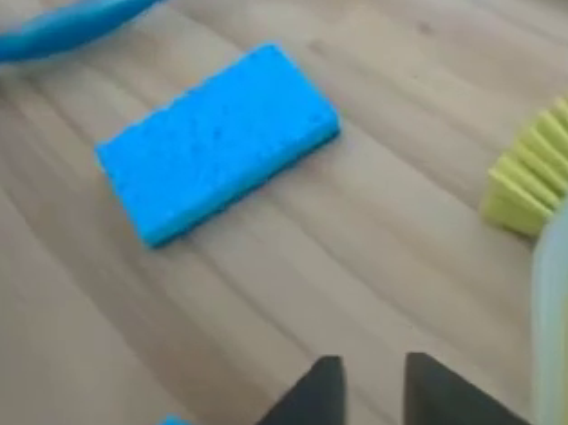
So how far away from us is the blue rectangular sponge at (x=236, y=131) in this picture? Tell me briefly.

From the lens, the blue rectangular sponge at (x=236, y=131) is about 27.1cm away.

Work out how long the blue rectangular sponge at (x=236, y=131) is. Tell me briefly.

The estimated length of the blue rectangular sponge at (x=236, y=131) is 10.3cm.

